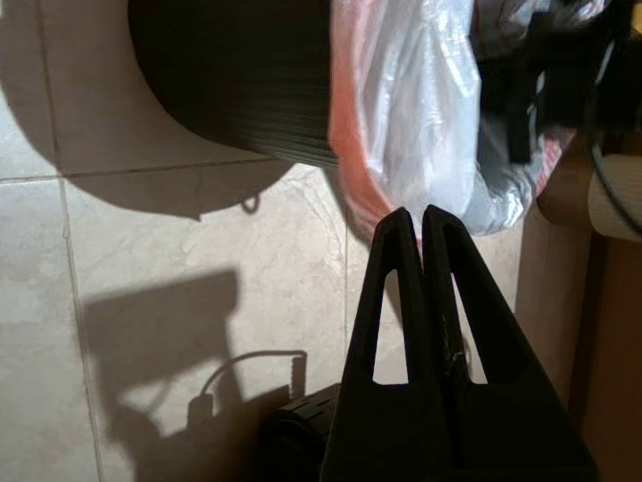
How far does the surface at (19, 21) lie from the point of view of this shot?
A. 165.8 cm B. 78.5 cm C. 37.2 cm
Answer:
C.
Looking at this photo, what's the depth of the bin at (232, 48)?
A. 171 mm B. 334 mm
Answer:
B.
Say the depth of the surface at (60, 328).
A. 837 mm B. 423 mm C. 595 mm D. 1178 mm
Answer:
B.
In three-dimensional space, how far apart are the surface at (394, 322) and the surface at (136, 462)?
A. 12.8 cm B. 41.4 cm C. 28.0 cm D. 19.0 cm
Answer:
B.
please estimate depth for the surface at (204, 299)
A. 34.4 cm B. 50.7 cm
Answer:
B.
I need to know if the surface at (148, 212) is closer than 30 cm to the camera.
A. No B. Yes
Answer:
A.
